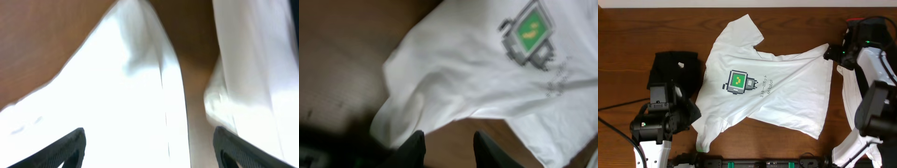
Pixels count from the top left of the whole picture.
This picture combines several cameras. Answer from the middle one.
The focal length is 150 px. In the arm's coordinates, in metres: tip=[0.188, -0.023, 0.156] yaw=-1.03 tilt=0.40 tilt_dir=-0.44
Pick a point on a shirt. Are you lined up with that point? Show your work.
Shirt: at (476, 79)
Where the gripper would land: (414, 82)
Error right in the image ~ 0.113 m
Error up in the image ~ -0.002 m
Image right, in the arm's axes = (cos(yaw), sin(yaw)) = (cos(-1.03), sin(-1.03)) = (0.515, -0.857)
Image up, in the arm's axes = (-sin(yaw), cos(yaw)) = (0.857, 0.515)
Move = error right * image right + error up * image up = 0.113 * (0.515, -0.857) + (-0.002) * (0.857, 0.515) = (0.056, -0.098) m
Goal = tip + move = (0.188, -0.023) + (0.056, -0.098) = (0.244, -0.121) m
Length of the move = sqrt(0.056**2 + (-0.098)**2) = 0.113 m
Lined up (within 0.02 m)? 0.113 >= 0.02, so no
